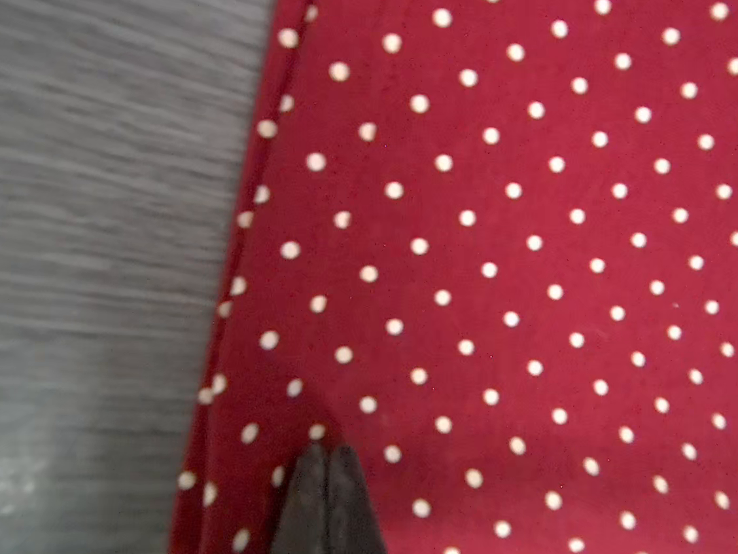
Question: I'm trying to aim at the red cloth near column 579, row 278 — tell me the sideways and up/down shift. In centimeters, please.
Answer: right: 6.0 / up: 3.3

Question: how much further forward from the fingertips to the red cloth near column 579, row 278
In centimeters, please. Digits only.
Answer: 2.2

